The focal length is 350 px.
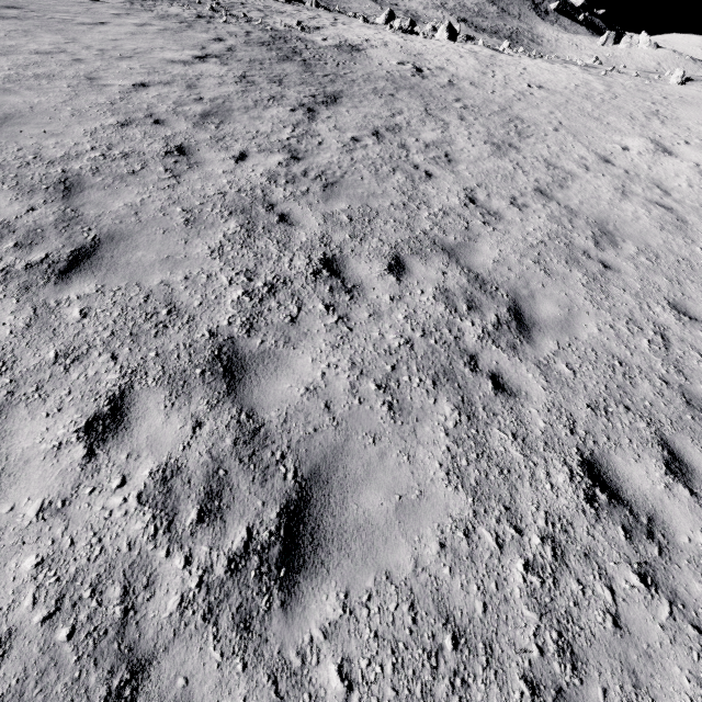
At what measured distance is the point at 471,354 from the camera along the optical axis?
446cm

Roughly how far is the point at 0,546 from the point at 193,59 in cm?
1343

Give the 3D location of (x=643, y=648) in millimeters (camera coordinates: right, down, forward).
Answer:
(2297, 2340, 2758)

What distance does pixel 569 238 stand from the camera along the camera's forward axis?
22.6 feet

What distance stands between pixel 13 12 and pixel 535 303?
17184 millimetres

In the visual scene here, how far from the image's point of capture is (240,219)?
5.50 metres

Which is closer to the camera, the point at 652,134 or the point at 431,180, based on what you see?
the point at 431,180

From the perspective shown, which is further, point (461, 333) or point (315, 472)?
point (461, 333)

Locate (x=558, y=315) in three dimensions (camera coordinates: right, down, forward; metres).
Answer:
(3.11, -0.53, 5.25)

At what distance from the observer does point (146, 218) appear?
16.6 ft

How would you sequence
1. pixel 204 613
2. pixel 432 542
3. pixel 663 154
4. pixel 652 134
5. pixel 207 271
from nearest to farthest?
pixel 204 613 < pixel 432 542 < pixel 207 271 < pixel 663 154 < pixel 652 134

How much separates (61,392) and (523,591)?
438 centimetres

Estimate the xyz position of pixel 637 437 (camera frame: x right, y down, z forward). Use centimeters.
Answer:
(329, 99, 403)

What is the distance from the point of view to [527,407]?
407 cm

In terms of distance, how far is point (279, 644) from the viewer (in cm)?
240

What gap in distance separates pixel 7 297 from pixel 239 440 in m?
3.04

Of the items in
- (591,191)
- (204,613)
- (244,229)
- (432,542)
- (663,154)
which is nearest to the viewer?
(204,613)

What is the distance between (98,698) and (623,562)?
410 cm

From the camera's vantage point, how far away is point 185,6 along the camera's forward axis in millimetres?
17422

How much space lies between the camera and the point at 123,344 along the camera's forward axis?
3.64 metres

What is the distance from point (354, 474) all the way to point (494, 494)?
4.48 feet

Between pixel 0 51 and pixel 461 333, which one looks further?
pixel 0 51

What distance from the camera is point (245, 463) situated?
3104mm
